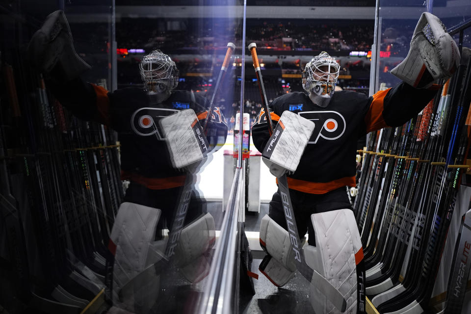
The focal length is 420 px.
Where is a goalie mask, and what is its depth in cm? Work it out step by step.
Pixel: (321, 78)
Edges: (317, 105), (324, 51)
Span in pixels = √((324 − 317)² + (105 − 51)²) = 54 px
Physical span ≈ 34.3 cm
Distance from the camera = focal length × physical span ÷ span in pixels = 420 × 34.3 ÷ 54 = 266.8 cm
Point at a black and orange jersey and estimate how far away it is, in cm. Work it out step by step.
Pixel: (340, 131)
Edges: (259, 150), (438, 87)
Span in pixels = √((438 − 259)² + (150 − 87)²) = 190 px
Physical span ≈ 120.1 cm
Distance from the camera = focal length × physical span ÷ span in pixels = 420 × 120.1 ÷ 190 = 265.5 cm
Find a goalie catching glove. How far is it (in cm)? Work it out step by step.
Pixel: (428, 54)
Edges: (415, 87), (441, 21)
Span in pixels = √((441 − 415)² + (87 − 21)²) = 71 px
Physical span ≈ 36.2 cm
Distance from the camera = focal length × physical span ÷ span in pixels = 420 × 36.2 ÷ 71 = 214.1 cm
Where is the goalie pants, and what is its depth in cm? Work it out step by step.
Pixel: (307, 208)
Edges: (269, 216), (349, 200)
Span in pixels = √((349 − 269)² + (216 − 200)²) = 82 px
Physical span ≈ 52.6 cm
Distance from the camera = focal length × physical span ÷ span in pixels = 420 × 52.6 ÷ 82 = 269.4 cm
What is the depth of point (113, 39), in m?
0.881
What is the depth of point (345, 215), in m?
2.537
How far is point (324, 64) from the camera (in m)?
2.647
